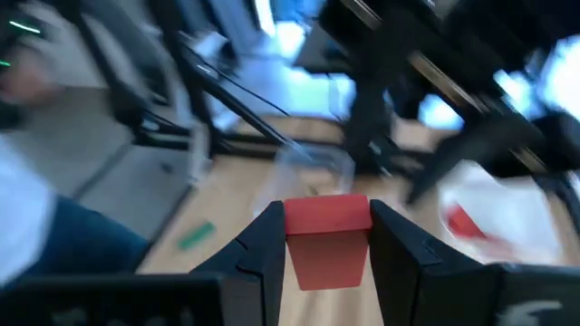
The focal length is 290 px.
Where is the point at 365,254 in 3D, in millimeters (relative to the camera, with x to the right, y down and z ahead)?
(27, 35, 113)

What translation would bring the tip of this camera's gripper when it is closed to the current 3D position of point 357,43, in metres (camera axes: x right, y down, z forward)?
(0.028, -0.094, 0.074)

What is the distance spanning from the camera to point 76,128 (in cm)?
264.8

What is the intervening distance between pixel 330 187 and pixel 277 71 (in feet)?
7.880

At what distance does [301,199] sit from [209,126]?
0.632m

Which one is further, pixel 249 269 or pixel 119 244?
pixel 119 244

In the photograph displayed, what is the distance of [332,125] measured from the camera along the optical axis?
77.9cm

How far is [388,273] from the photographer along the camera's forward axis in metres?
0.080

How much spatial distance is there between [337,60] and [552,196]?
2.067 feet

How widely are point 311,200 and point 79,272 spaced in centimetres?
74.6

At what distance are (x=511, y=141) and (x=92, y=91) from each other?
3860mm

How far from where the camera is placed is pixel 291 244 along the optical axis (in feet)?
0.339

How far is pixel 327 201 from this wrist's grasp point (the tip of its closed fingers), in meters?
0.007

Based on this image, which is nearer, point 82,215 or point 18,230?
point 18,230

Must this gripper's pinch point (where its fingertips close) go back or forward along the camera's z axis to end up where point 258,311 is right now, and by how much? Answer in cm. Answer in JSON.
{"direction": "back", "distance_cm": 4.4}

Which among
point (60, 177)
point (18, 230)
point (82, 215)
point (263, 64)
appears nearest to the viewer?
point (18, 230)

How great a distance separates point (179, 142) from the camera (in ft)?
2.624

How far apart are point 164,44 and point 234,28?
9.053 feet

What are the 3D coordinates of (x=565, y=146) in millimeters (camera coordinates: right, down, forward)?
(151, -10, 164)

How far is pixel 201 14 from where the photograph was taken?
2.743 m

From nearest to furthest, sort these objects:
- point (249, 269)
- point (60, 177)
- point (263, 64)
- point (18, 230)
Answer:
point (249, 269) → point (18, 230) → point (60, 177) → point (263, 64)

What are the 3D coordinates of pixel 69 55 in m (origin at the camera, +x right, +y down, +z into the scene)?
(-2.247, -1.069, 2.877)

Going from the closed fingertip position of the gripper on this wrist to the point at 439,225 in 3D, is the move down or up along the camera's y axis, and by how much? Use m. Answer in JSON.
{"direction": "down", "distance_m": 0.093}

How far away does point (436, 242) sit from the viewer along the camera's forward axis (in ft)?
0.241

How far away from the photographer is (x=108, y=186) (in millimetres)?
2014

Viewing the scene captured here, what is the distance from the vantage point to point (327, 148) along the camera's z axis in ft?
2.021
